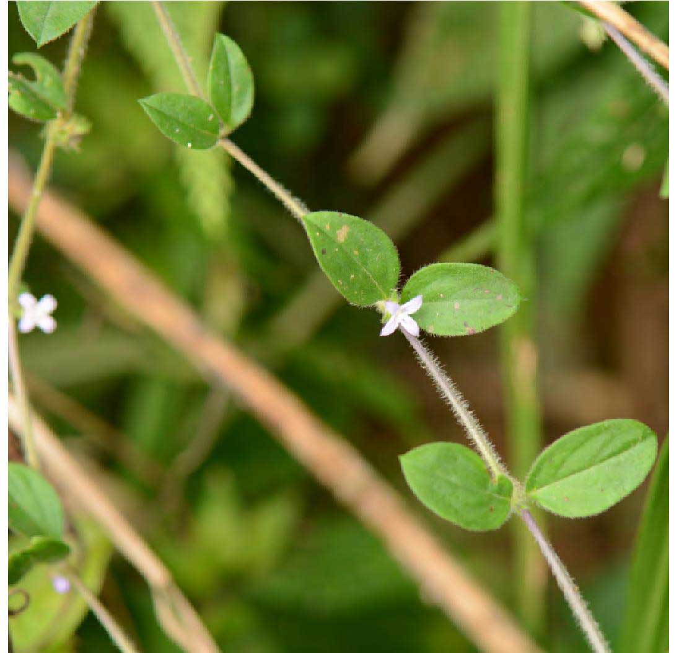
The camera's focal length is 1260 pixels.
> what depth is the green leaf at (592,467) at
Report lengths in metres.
0.173 metres.
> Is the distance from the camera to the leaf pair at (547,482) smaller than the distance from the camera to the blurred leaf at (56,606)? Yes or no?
Yes.
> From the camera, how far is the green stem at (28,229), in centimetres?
19.7 centimetres.
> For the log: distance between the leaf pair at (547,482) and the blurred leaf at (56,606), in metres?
0.090 metres.
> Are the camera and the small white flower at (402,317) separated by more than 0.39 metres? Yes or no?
No.
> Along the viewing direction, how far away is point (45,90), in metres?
0.188 metres.
